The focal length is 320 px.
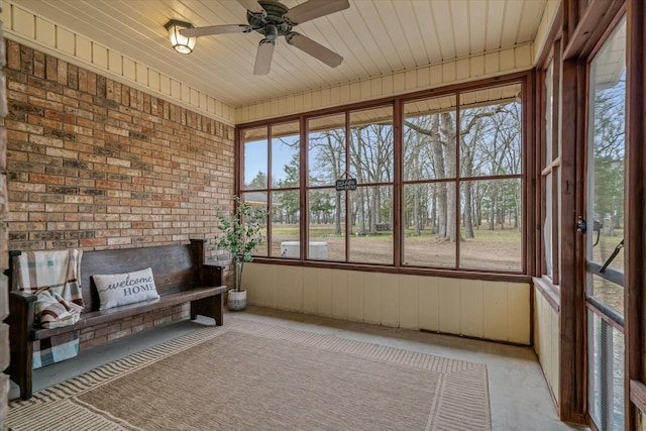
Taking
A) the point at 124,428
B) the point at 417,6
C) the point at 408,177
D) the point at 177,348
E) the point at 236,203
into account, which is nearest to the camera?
the point at 124,428

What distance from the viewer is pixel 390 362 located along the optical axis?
288 cm

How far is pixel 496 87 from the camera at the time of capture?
3490mm

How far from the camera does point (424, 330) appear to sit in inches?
144

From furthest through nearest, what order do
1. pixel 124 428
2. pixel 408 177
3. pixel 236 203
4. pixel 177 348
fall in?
pixel 236 203, pixel 408 177, pixel 177 348, pixel 124 428

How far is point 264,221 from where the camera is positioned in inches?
189

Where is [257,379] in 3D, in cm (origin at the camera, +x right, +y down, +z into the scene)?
(-52, 131, 258)

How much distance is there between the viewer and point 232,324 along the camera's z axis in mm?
3916

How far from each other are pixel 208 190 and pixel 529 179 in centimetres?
392

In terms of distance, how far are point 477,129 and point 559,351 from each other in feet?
7.84

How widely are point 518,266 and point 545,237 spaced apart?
485mm

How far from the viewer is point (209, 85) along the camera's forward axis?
4.20m

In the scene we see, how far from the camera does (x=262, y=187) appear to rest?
16.1 ft

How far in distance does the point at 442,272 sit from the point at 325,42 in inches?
106

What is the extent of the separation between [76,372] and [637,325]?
3.69 meters

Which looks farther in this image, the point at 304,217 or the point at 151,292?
the point at 304,217

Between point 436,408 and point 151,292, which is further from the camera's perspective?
point 151,292

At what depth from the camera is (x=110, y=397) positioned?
7.61ft

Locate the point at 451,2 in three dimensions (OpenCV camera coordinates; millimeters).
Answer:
(1045, -1730, 2607)

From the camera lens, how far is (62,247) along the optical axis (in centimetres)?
294

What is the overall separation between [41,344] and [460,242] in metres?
4.11

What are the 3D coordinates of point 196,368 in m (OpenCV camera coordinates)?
(-1.08, 1.31, 2.74)

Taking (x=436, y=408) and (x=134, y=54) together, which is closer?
(x=436, y=408)
